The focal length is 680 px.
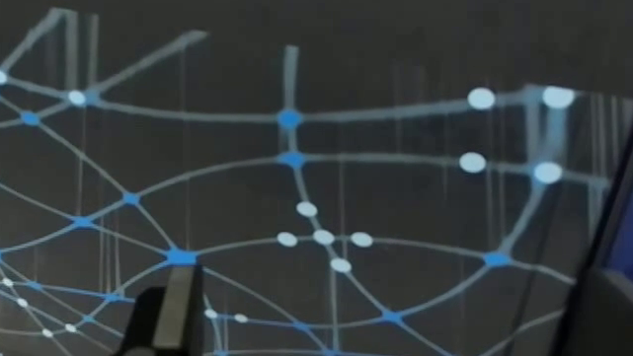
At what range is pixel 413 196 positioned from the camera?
0.163 metres

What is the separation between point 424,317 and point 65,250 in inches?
4.22

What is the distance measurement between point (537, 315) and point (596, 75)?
0.187ft

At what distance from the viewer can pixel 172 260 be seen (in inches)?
7.44

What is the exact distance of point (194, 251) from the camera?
0.186 meters

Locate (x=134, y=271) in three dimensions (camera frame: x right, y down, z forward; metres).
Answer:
(-0.054, 0.028, 0.194)

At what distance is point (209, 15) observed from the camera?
6.38 inches

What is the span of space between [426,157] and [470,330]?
4.7cm

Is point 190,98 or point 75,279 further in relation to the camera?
point 75,279

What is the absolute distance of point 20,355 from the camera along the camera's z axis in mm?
220

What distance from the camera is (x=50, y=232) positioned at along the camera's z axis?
0.647 ft

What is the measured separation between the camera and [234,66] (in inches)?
6.48

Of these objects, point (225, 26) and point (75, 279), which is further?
point (75, 279)

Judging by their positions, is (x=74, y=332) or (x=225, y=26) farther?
(x=74, y=332)

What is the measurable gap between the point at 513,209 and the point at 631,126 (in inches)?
1.15

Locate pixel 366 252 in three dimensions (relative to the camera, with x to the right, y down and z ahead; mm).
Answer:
(12, 19, 172)

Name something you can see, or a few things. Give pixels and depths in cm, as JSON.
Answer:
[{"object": "dark book", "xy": [243, 178], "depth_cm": 17.4}]

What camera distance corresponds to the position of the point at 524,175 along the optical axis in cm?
15.4
